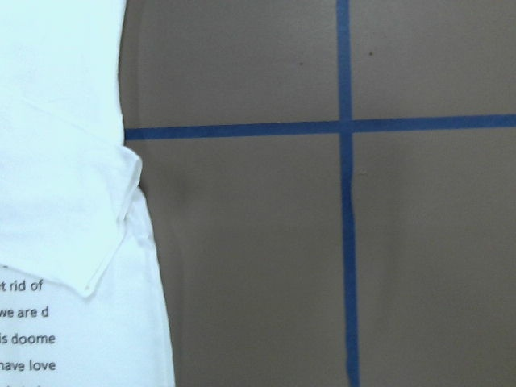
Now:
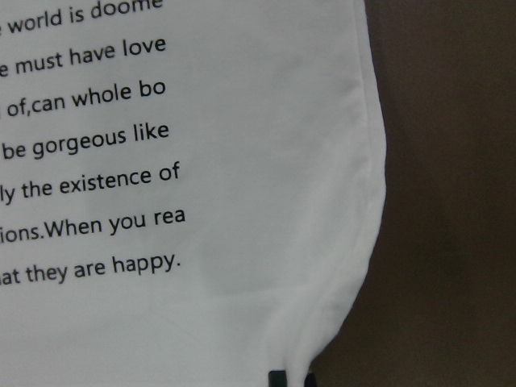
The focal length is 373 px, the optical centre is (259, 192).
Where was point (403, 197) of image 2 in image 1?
out of view
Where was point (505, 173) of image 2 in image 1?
out of view
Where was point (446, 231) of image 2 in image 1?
out of view
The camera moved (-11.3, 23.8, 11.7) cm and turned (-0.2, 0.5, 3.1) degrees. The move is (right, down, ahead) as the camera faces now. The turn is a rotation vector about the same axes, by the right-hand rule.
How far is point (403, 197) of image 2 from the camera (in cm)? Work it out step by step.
Match in image 1: out of view, so can't triangulate
Estimated depth ≈ 18.3 cm
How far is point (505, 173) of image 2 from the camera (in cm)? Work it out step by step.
Match in image 1: out of view, so can't triangulate
Estimated depth ≈ 17.9 cm
